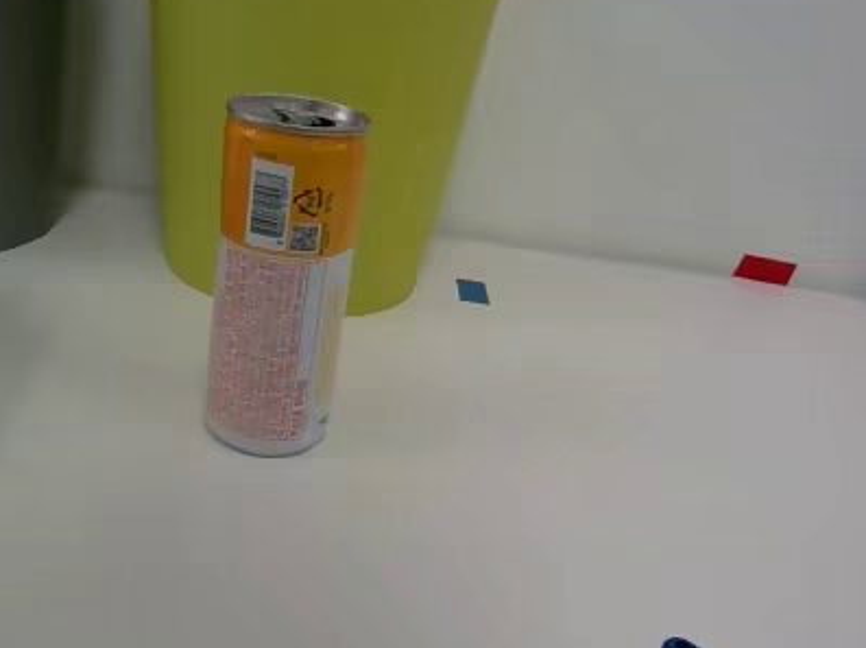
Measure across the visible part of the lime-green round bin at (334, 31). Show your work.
True size ≈ 16.8 cm
Opposite edges: (152, 38), (473, 86)
Apparent size = √((473 - 152)² + (86 - 38)²) = 325 px
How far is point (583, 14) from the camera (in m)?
0.55
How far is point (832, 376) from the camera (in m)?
0.52
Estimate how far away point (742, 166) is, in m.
0.61
